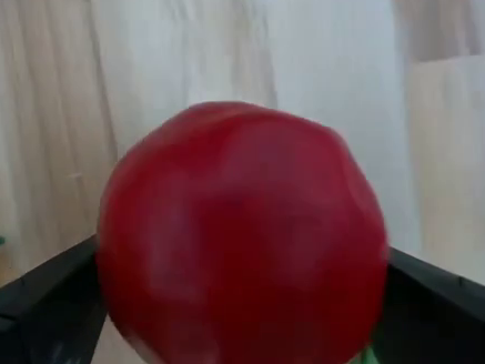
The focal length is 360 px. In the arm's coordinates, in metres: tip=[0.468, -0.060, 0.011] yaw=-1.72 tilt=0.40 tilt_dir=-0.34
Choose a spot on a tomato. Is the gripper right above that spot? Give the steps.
Tomato: pixel (244, 250)
Spot straight below the gripper: (227, 247)
Offset right in the image: about -0.004 m
Offset up in the image: about 0.005 m
Image right, in the arm's axes = (cos(yaw), sin(yaw)) = (cos(-1.72), sin(-1.72)) = (-0.149, -0.989)
Image up, in the arm's axes = (-sin(yaw), cos(yaw)) = (0.989, -0.149)
Move = offset right * image right + offset up * image up = -0.004 * (-0.149, -0.989) + 0.005 * (0.989, -0.149) = (0.006, 0.003) m
Target = tip + move = (0.468, -0.060) + (0.006, 0.003) = (0.474, -0.057) m
Distance to move = sqrt(0.006^2 + 0.003^2) = 0.007 m
Lined up (within 0.02 m)? 0.007 < 0.02, so yes
